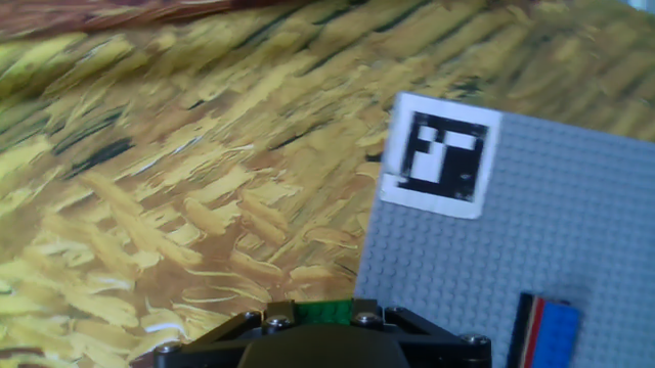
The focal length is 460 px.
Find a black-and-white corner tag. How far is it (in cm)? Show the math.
Pixel: (440, 152)
Endpoints: (427, 210), (451, 101)
Apparent size = √((451 − 427)² + (210 − 101)²) = 112 px
Actual size ≈ 7.1 cm
Depth = focal length × actual size / apparent size = 460 × 7.1 / 112 = 29.2 cm
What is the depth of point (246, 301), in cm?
29.1
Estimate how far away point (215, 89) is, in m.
0.293
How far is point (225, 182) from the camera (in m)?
0.292
